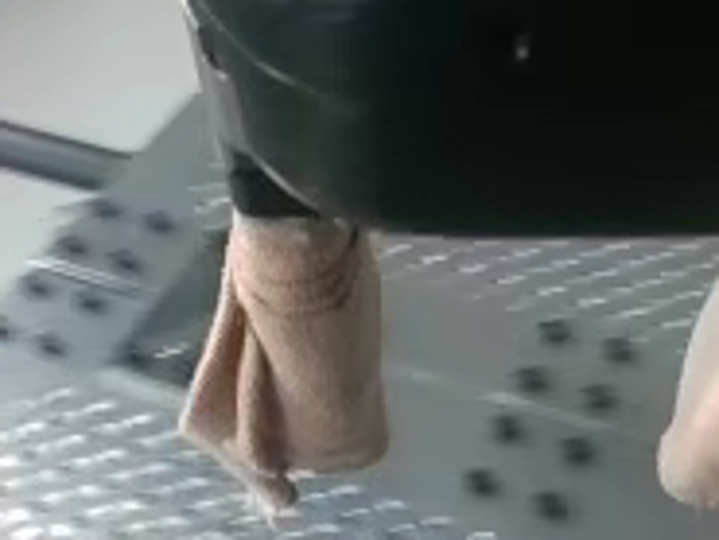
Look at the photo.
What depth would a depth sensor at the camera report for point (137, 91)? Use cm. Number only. 71.9
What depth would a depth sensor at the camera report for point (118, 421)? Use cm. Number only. 52.3
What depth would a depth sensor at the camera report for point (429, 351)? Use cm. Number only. 53.1
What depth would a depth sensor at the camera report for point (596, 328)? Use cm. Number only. 53.2
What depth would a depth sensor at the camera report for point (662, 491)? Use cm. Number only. 46.1
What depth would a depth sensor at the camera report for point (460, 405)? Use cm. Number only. 50.6
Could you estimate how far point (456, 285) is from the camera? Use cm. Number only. 55.9
